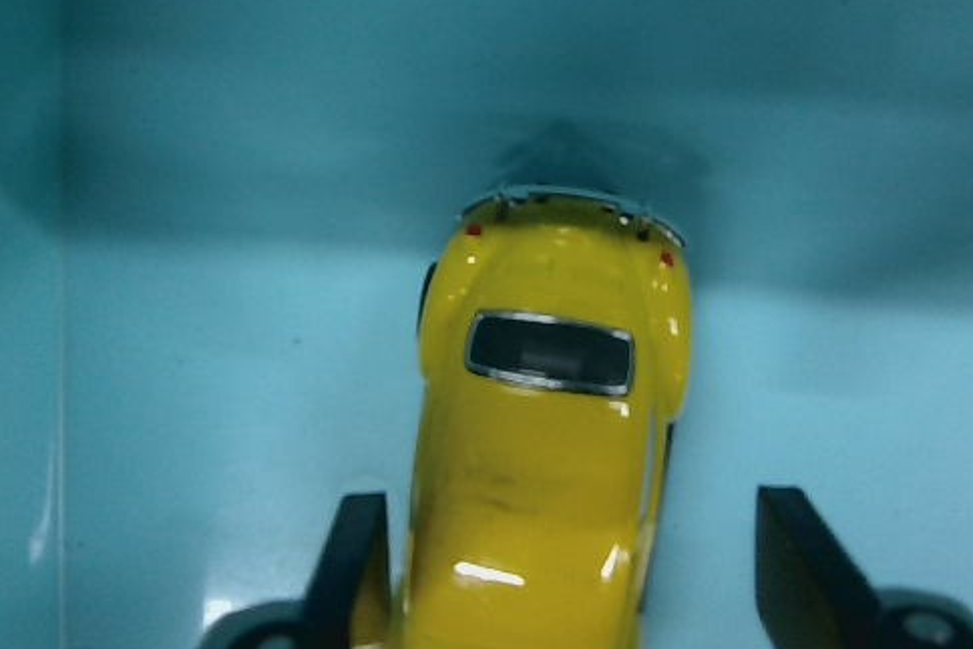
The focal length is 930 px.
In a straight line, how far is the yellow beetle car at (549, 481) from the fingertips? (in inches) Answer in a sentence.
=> From the end effector fingertips to the yellow beetle car at (549, 481) it is 0.9 inches.
